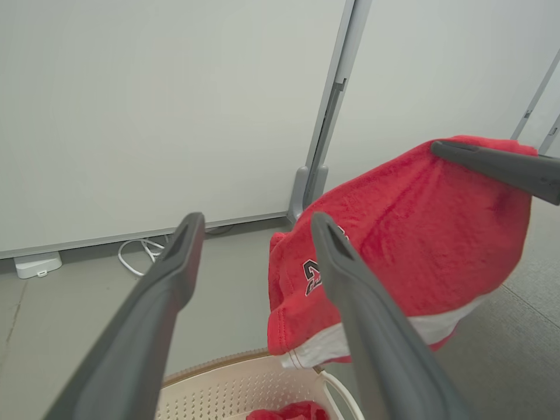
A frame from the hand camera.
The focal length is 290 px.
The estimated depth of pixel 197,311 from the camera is 0.650 metres.
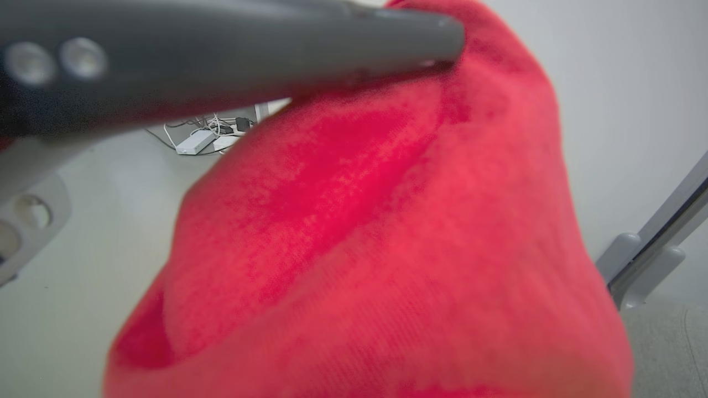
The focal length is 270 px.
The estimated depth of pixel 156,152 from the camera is 1.161 metres.
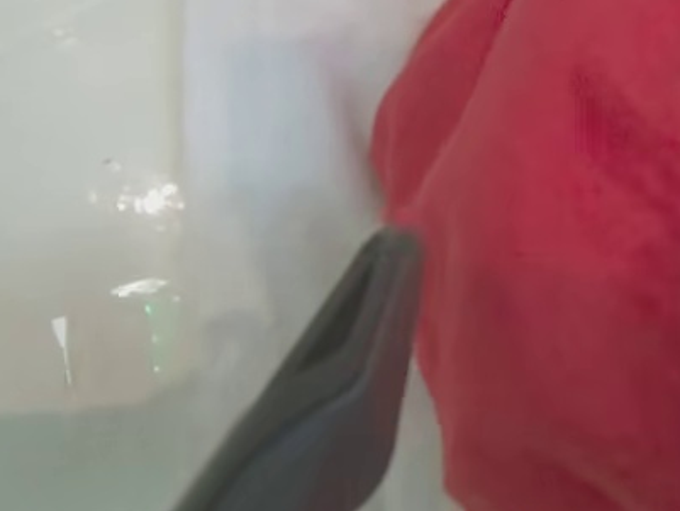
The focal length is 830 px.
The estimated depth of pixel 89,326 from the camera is 0.187 metres.
